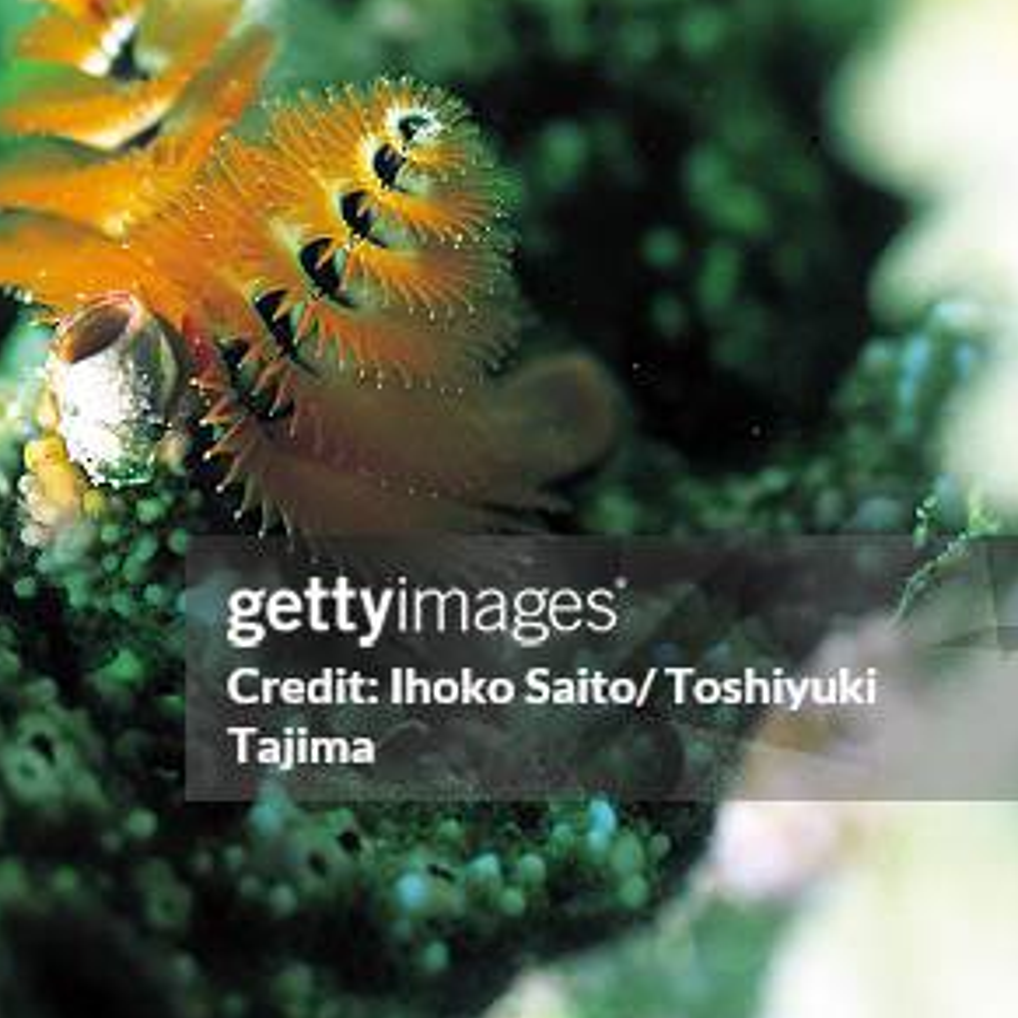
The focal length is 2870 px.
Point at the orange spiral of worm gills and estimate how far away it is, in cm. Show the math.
Position in the image: (281, 257)
Edge pixels: (22, 33), (540, 488)
Size in pixels = sqrt((540 - 22)**2 + (488 - 33)**2) = 689 px
Real size ~ 1.8 cm
Distance from the camera = focal length * real size / size in pixels = 2870 * 1.8 / 689 = 7.5 cm
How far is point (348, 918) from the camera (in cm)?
6.8
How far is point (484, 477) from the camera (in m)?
0.077
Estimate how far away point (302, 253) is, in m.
0.074
